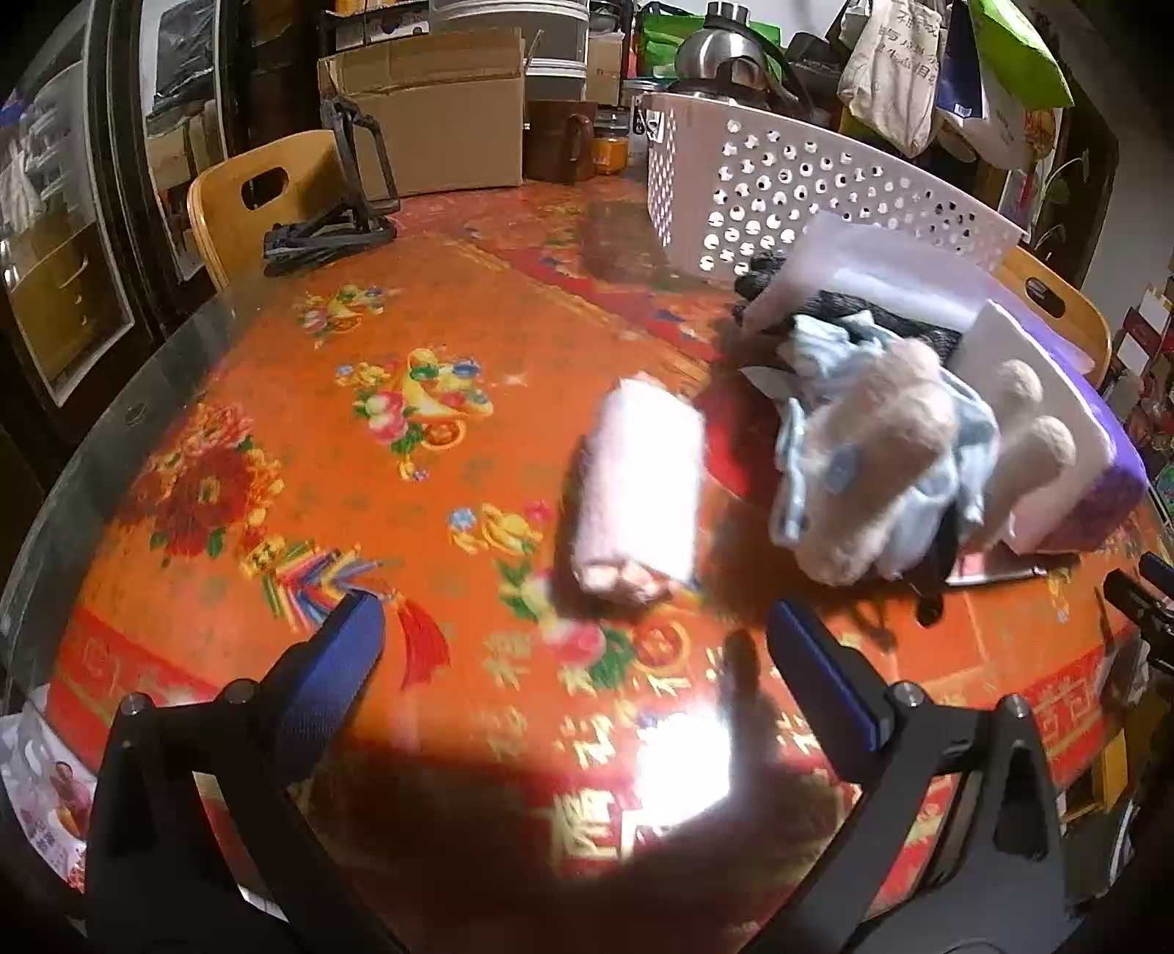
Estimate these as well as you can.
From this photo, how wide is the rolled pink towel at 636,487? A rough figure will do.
approx. 4 centimeters

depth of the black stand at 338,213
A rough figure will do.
approx. 30 centimeters

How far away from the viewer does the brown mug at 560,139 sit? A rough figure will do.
approx. 43 centimeters

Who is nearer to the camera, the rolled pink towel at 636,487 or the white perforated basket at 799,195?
the rolled pink towel

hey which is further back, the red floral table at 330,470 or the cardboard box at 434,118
the cardboard box

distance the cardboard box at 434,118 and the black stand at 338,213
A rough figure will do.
approx. 18 centimeters

